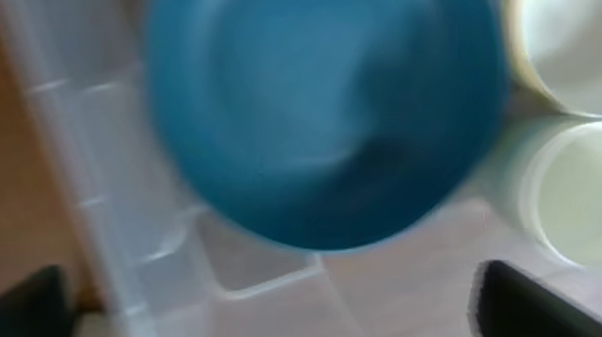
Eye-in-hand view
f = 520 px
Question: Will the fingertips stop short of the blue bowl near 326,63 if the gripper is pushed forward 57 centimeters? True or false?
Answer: false

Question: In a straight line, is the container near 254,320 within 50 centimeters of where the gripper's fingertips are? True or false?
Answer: true

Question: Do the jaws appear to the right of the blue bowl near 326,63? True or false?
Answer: false

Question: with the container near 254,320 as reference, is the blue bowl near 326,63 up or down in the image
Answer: up

